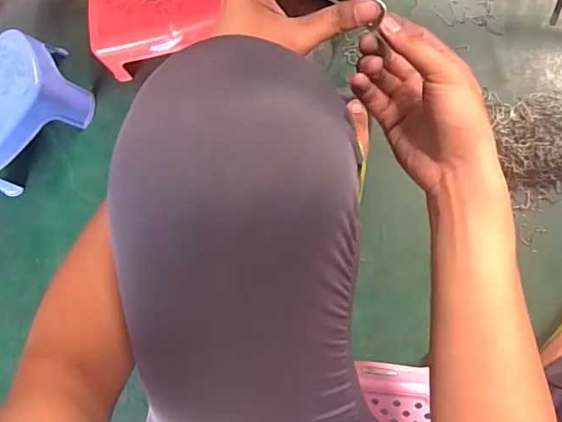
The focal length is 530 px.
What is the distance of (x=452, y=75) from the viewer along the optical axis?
340mm

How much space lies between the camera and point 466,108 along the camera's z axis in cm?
33.9

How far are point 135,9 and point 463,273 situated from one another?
60.1cm

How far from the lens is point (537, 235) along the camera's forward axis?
26.94 inches

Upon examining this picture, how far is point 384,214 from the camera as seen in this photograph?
0.71 m

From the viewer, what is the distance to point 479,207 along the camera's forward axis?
1.141 ft

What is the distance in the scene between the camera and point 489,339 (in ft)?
1.12

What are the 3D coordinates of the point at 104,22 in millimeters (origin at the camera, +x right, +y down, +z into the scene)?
(-272, -265, 720)

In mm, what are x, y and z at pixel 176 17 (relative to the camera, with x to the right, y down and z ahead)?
(-155, -266, 705)

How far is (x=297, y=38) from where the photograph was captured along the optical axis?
0.33 m

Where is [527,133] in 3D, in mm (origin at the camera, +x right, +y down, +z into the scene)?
(339, -99, 665)

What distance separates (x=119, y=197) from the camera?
22.9 cm

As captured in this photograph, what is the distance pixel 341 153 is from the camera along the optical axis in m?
0.22
